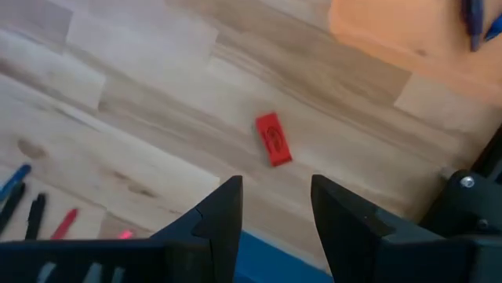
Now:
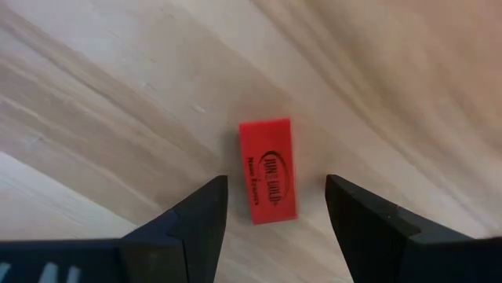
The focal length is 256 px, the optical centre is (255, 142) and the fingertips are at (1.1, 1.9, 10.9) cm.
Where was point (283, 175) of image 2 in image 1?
[279, 136]
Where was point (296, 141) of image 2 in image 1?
[283, 122]
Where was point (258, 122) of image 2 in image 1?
[263, 116]
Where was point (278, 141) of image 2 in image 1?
[272, 122]
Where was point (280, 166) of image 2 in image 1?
[276, 133]
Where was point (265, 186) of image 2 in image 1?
[272, 144]
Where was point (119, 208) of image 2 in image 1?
[212, 169]
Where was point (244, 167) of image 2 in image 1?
[261, 137]
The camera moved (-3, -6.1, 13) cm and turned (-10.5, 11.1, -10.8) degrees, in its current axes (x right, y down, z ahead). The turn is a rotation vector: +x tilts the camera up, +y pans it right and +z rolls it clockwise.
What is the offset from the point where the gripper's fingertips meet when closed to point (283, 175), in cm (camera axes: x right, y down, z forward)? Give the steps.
In image 1: (279, 136)
Lens distortion: small
Without the rotation = (279, 136) rotated by (10.5, -11.1, 10.8) degrees = (235, 88)
Shift in y = 88 − 175 = -87 px
Pixels from centre = 88 − 142 = -54 px
Depth = (focal length × move down − pixels from centre × move ahead) / shift = (256 × (-6.1) − (-54) × 13) / (-87) = (-1561.6 − (-702)) / (-87) = -859.6 / (-87) = 9.9 cm
Right of the camera = (x − centre x) × depth / focal length = (283 − 255) × 9.9 / 256 = 1.1 cm
Down from the camera = (y − centre y) × depth / focal length = (175 − 142) × 9.9 / 256 = 1.3 cm
Offset = (right, down, depth) − fingertips = (1.1, 1.3, 9.9) − (1.1, 1.9, 10.9) = (0.0, -0.6, -1.0) cm
Between the fingers? yes
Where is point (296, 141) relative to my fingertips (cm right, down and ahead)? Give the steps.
In image 1: (283, 122)
Lens distortion: small
Without the rotation = (283, 122) rotated by (10.5, -11.1, 10.8) degrees = (241, 75)
Shift in y = 75 − 141 = -66 px
Pixels from centre = 75 − 142 = -67 px
Depth = (focal length × move down − pixels from centre × move ahead) / shift = (256 × (-6.1) − (-67) × 13) / (-66) = (-1561.6 − (-871)) / (-66) = -690.6 / (-66) = 10.5 cm
Right of the camera = (x − centre x) × depth / focal length = (296 − 255) × 10.5 / 256 = 1.7 cm
Down from the camera = (y − centre y) × depth / focal length = (141 − 142) × 10.5 / 256 = 0.0 cm
Offset = (right, down, depth) − fingertips = (1.7, 0.0, 10.5) − (1.1, 1.9, 10.9) = (0.6, -1.9, -0.4) cm
Between the fingers? no
